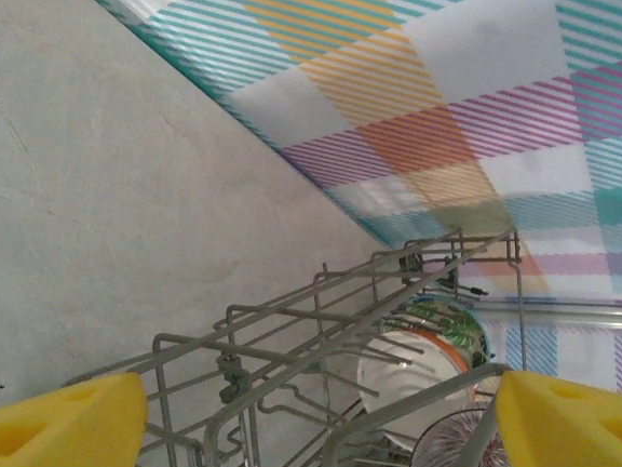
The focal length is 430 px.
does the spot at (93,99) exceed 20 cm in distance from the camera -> Yes.
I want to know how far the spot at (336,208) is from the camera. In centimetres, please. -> 50.1 cm.
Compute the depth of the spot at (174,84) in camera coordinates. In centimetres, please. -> 33.1 cm.
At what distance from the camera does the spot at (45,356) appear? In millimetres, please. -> 248 mm.
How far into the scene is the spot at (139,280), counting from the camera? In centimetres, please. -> 29.7 cm.
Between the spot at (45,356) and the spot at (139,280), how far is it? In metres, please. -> 0.072 m.
